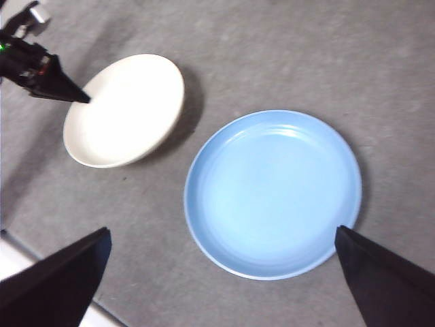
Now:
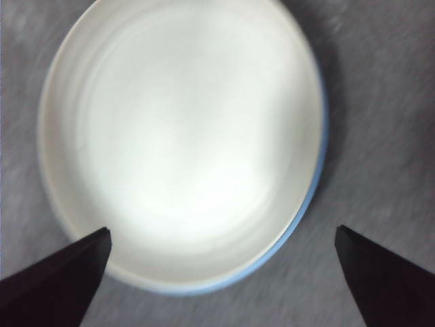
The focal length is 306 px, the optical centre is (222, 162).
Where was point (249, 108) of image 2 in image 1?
[311, 180]
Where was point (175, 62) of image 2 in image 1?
[269, 144]
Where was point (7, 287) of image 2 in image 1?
on the gripper
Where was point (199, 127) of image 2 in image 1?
[277, 183]
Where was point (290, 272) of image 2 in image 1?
[322, 285]
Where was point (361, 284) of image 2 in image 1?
on the gripper
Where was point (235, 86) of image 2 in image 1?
[305, 165]
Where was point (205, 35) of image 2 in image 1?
[291, 134]
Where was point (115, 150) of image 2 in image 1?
[218, 186]
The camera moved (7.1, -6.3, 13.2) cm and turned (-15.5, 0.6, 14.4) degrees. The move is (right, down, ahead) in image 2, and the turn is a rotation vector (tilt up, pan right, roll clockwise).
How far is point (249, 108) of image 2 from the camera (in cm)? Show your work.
In image 1: (311, 180)
Lens distortion: small
Corrected for the turn = (311, 180) rotated by (15.5, -0.6, -14.4) degrees = (301, 74)
Disparity in x = 301 - 249 = 52 px
Pixels from centre = 301 - 222 = 79 px
Depth = (focal length * move right - pixels from centre * move ahead) / disparity = (306 * 7.1 - 79 * 13.2) / 52 = (2172.6 - 1042.8) / 52 = 1129.8 / 52 = 21.7 cm
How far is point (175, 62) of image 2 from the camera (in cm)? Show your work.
In image 1: (269, 144)
Lens distortion: small
Corrected for the turn = (269, 144) rotated by (15.5, -0.6, -14.4) degrees = (251, 47)
Disparity in x = 251 - 175 = 76 px
Pixels from centre = 251 - 222 = 29 px
Depth = (focal length * move right - pixels from centre * move ahead) / disparity = (306 * 7.1 - 29 * 13.2) / 76 = (2172.6 - 382.8) / 76 = 1789.8 / 76 = 23.6 cm
